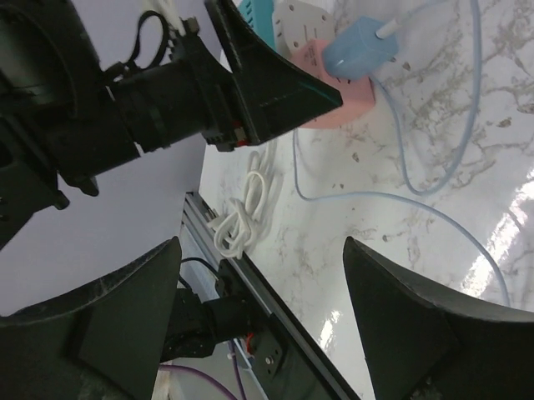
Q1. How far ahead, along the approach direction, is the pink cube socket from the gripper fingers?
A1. roughly 0.176 meters

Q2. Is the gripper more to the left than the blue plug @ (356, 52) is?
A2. yep

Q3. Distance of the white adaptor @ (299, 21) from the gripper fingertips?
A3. roughly 0.251 meters

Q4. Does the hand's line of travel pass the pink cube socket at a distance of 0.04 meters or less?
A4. nope

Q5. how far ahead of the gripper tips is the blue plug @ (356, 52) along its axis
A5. roughly 0.167 meters

